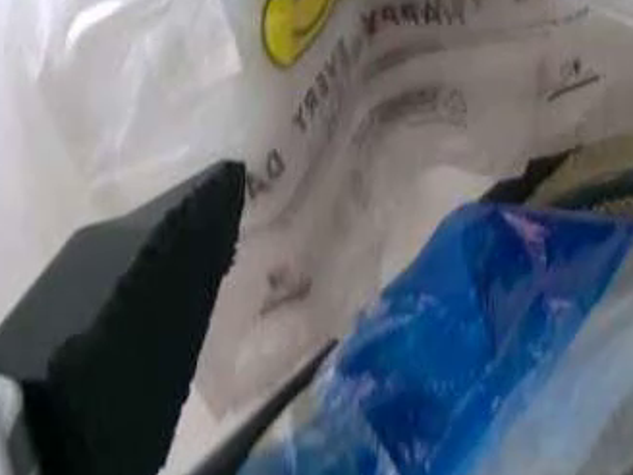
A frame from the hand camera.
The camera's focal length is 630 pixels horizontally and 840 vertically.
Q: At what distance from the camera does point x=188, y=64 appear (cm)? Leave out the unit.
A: 34
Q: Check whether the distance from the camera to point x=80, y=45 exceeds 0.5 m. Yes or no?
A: no
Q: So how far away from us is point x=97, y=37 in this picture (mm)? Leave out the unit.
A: 321
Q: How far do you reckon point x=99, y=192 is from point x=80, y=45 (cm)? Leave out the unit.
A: 6
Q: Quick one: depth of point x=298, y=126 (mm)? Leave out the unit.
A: 387
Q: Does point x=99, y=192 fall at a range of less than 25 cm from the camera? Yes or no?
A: no
